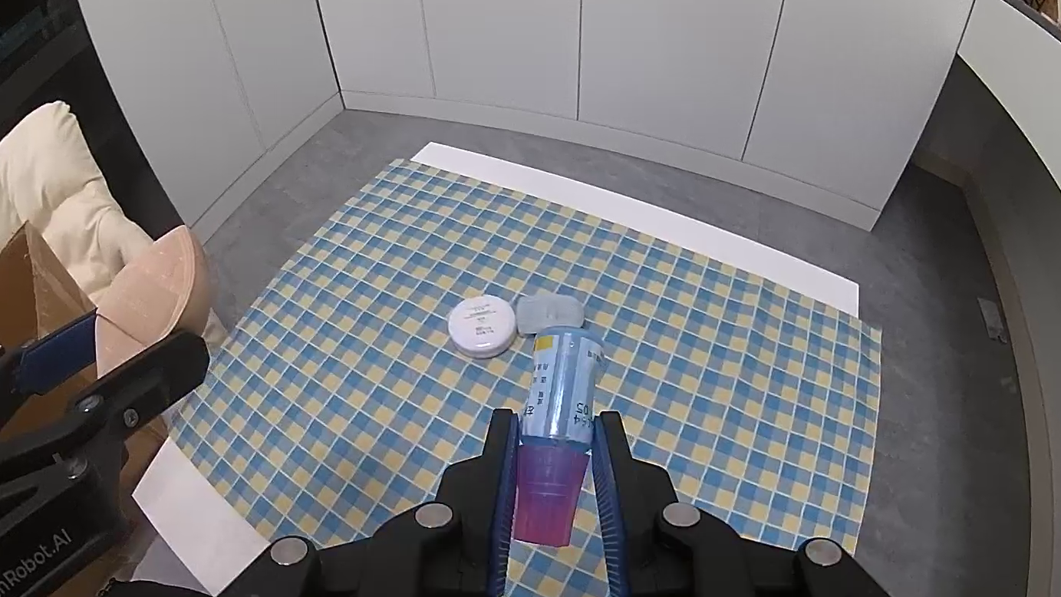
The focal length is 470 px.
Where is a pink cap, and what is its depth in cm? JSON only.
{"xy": [543, 496], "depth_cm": 10.8}
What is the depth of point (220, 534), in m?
0.28
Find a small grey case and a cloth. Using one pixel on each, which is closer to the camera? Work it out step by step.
Small grey case: at (547, 309), depth ≈ 39.7 cm
Cloth: at (393, 419), depth ≈ 34.9 cm
Compare the depths: 34.9 < 39.7
Closer to the camera: cloth
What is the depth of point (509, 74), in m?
1.22
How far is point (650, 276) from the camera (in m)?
0.43
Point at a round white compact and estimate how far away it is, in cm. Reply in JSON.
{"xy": [482, 327], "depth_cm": 38.3}
